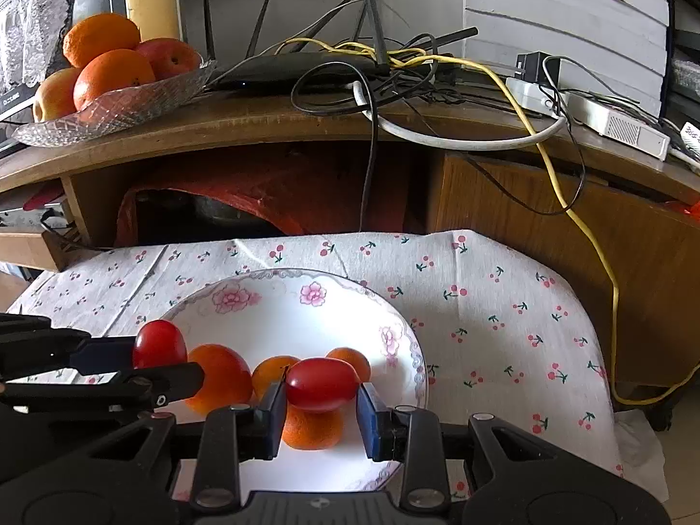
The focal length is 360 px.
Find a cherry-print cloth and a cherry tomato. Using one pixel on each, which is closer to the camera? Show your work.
Cherry-print cloth: pixel (505, 334), depth ~ 23.6 cm
Cherry tomato: pixel (320, 385), depth ~ 14.1 cm
Depths: 14.1 < 23.6
Closer: cherry tomato
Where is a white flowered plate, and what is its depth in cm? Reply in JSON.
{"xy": [299, 313], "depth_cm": 25.6}
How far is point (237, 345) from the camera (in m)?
0.246
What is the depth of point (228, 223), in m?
0.413
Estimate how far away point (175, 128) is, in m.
0.260
